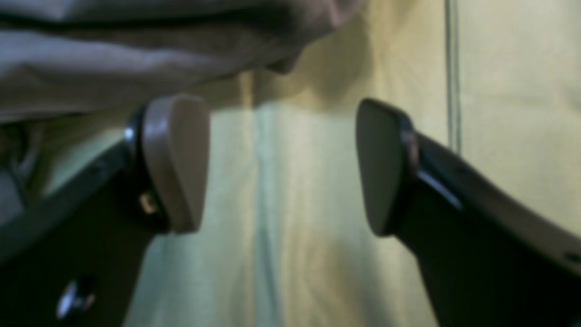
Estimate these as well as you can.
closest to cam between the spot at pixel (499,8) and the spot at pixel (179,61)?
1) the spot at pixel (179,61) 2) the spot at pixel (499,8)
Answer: 1)
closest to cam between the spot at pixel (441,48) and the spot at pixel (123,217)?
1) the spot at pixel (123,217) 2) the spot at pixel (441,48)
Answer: 1)
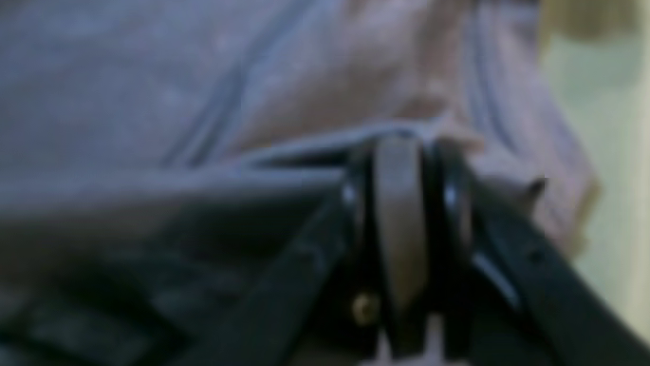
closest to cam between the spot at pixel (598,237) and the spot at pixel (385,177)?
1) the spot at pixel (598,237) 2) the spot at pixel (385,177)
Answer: 2)
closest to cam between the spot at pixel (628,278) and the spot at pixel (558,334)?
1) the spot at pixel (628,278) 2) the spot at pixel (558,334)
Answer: 2)
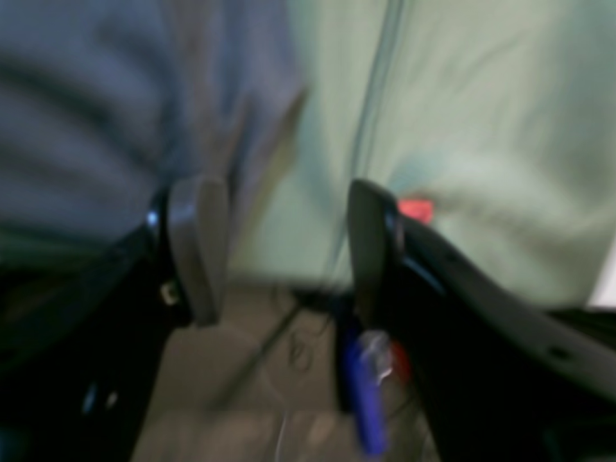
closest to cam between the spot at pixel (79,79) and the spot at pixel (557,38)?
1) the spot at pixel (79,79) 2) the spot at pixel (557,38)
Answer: 1)
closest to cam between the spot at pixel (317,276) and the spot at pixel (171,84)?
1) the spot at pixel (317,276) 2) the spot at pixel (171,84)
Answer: 2)
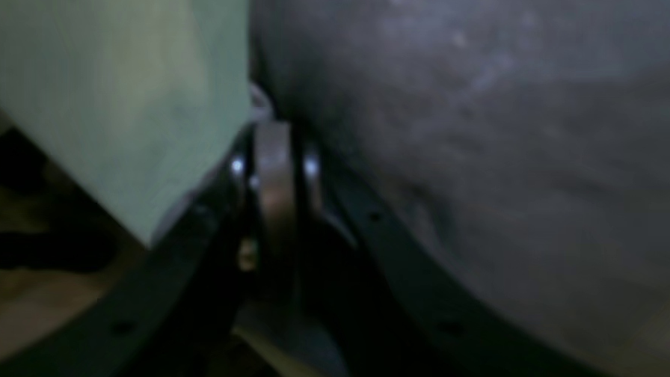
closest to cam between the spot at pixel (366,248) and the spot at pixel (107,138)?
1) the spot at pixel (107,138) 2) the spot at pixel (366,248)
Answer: 2)
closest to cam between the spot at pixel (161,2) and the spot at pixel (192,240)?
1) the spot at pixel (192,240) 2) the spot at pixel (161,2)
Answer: 1)
